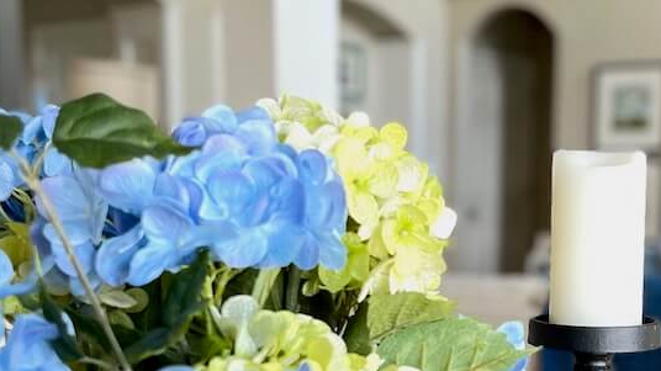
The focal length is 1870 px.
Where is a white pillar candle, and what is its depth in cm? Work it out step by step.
Location: (597, 238)
Opposite edges: (596, 327), (599, 153)
Size in pixels = sqrt((599 - 596)^2 + (327 - 153)^2) = 174 px
True size: about 11.5 cm
Distance = focal length * true size / size in pixels = 1870 * 11.5 / 174 = 123.6 cm
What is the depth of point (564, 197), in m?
1.24
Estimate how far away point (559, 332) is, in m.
1.24
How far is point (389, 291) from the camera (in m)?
0.98
